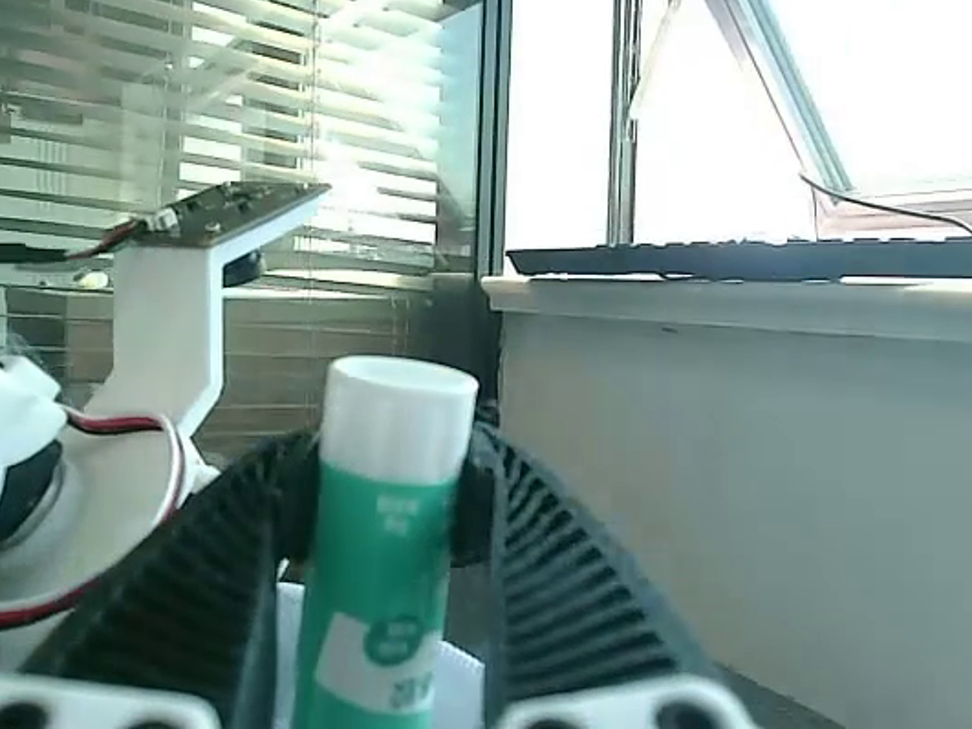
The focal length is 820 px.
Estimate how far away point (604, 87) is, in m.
0.86
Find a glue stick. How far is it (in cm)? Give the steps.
Pixel: (379, 566)
Opposite edges: (314, 539), (448, 555)
Span in the image = √((448 − 314)² + (555 − 539)²) = 135 px
Actual span ≈ 1.9 cm
Distance from the camera = focal length × actual span / span in the image = 820 × 1.9 / 135 = 11.5 cm
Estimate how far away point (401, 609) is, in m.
0.12
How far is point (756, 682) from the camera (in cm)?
57.5
